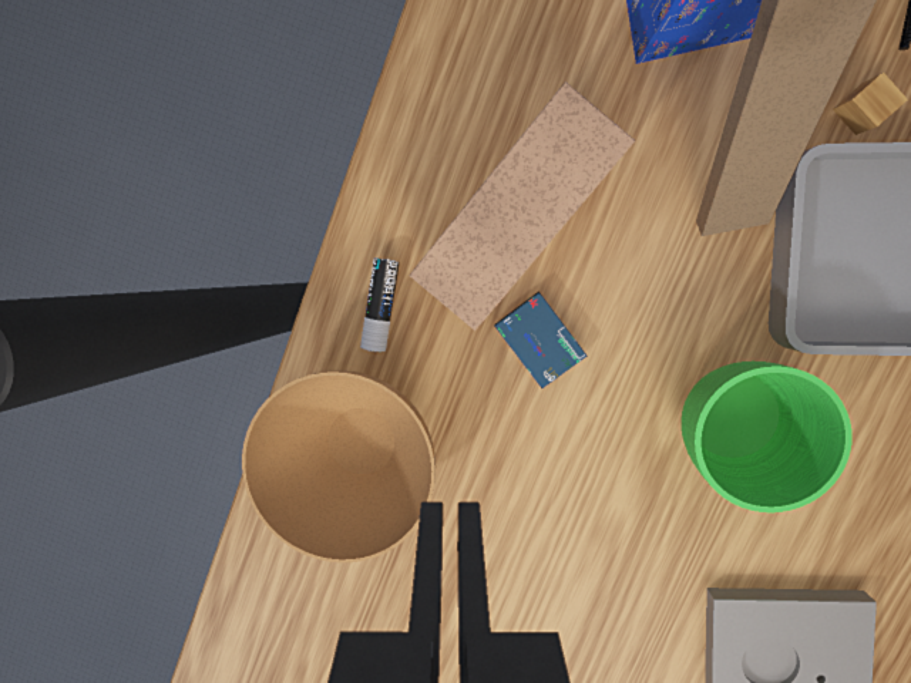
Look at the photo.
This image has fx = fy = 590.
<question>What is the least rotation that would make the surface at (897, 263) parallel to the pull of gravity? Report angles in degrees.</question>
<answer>about 90°</answer>
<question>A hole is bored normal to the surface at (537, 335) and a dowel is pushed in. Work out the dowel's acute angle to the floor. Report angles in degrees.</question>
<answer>about 90°</answer>
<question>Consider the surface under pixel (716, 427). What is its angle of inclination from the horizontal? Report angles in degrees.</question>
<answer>about 0°</answer>
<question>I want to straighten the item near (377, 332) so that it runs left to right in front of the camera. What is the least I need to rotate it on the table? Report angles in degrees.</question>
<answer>about 80°</answer>
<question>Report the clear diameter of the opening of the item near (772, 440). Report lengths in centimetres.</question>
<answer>about 8.2cm</answer>
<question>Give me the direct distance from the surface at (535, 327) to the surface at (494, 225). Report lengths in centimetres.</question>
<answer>about 9.8cm</answer>
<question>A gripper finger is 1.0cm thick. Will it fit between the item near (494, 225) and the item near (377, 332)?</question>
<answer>yes</answer>
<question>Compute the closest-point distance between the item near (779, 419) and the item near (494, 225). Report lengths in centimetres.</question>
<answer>about 13.2cm</answer>
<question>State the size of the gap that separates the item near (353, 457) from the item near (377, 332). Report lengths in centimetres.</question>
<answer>about 2.2cm</answer>
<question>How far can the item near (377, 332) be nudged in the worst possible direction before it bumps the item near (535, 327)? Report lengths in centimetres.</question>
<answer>about 7.4cm</answer>
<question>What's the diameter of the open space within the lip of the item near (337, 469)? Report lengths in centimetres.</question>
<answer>about 12.2cm</answer>
